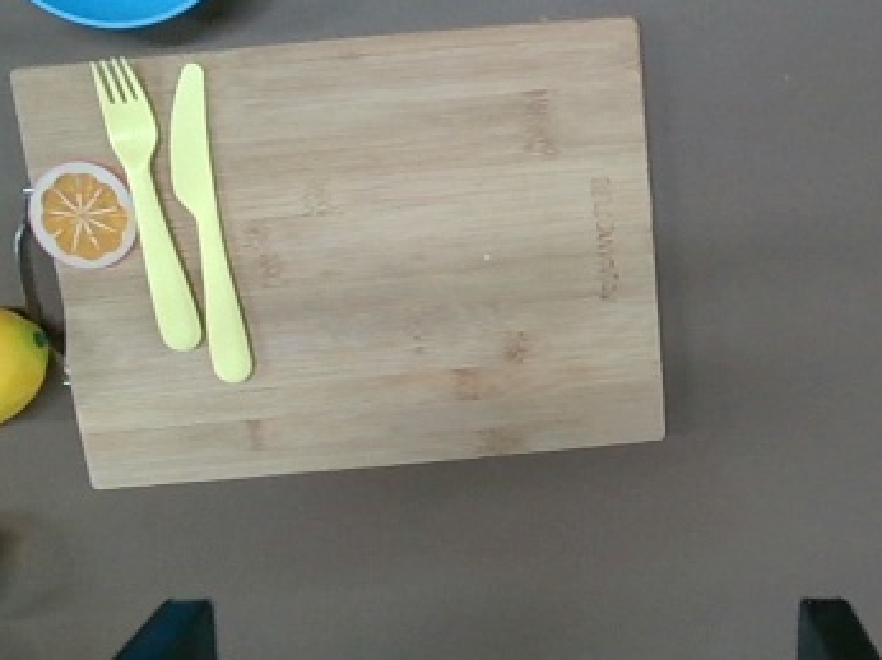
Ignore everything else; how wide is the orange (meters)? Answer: 0.054 m
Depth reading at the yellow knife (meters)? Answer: 0.517 m
